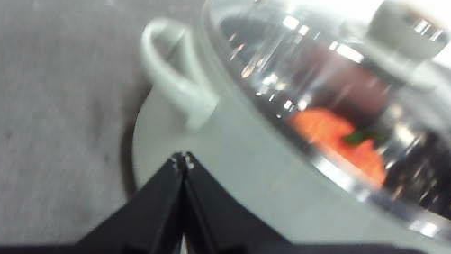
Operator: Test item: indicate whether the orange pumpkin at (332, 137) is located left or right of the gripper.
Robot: right
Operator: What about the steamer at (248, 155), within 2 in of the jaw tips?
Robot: no
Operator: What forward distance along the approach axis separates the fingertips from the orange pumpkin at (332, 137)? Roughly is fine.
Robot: 15 cm
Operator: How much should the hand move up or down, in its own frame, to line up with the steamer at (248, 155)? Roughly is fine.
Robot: down 4 cm
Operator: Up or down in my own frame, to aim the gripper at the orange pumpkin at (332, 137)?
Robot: down
